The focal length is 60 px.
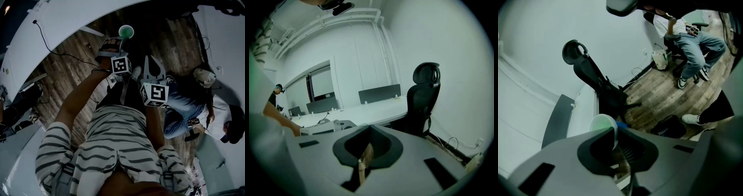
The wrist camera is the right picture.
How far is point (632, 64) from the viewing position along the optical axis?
1.095 m

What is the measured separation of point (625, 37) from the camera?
0.762 metres

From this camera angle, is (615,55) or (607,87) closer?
(607,87)

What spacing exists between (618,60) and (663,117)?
110.1cm

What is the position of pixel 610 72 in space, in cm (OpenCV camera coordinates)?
(-18.0, -44.5, 107.4)

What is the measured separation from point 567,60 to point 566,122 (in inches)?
28.48

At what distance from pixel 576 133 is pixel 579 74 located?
0.456 meters

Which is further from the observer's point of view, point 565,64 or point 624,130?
point 565,64

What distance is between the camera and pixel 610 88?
2.361 ft

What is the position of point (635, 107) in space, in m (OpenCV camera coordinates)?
(0.257, 0.168, 1.115)

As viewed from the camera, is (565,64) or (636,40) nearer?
(565,64)

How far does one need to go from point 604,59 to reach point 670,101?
1.156 m

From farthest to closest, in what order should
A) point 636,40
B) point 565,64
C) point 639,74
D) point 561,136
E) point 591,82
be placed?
point 639,74 > point 636,40 > point 565,64 > point 561,136 > point 591,82

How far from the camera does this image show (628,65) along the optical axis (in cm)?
108.3

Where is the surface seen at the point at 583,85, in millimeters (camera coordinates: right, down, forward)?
(-646, -216, 995)

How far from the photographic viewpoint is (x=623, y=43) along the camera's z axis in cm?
81.0

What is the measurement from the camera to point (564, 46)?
262mm

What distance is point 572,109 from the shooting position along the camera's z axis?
0.798 metres

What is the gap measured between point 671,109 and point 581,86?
1.420 meters

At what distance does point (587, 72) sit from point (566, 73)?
72.2cm

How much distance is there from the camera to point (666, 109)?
2.561 feet

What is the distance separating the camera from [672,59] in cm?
99.2

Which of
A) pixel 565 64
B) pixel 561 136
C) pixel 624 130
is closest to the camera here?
pixel 624 130
